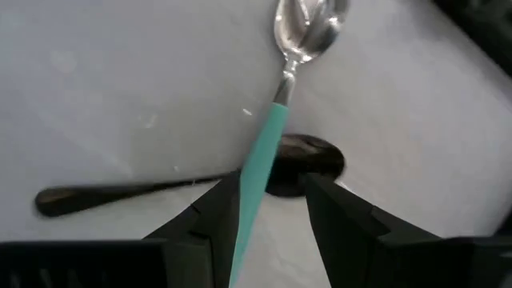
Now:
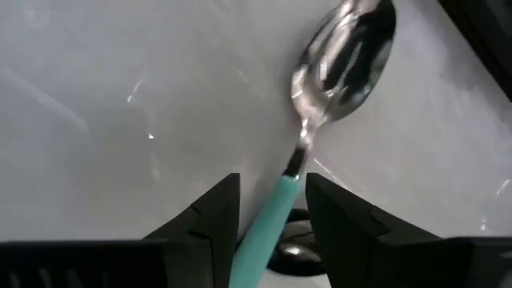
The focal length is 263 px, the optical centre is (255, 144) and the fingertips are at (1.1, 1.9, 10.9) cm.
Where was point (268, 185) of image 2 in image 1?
[261, 116]
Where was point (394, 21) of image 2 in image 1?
out of view
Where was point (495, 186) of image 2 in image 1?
[485, 139]
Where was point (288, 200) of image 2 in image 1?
[279, 124]
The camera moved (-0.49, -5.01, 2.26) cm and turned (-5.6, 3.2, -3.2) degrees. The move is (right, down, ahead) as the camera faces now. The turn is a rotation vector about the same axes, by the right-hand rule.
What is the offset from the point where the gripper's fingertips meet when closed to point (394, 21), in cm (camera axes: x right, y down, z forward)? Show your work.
In image 1: out of view, so can't triangulate
Depth ≈ 12.8 cm
Right of the camera = (x - centre x) × depth / focal length = (394 - 255) × 12.8 / 263 = 6.8 cm
Down from the camera = (y - centre y) × depth / focal length = (21 - 144) × 12.8 / 263 = -6.0 cm
Offset = (right, down, depth) - fingertips = (6.8, -6.0, 12.8) - (1.1, 1.9, 10.9) = (5.7, -7.9, 1.9) cm
Between the fingers? no
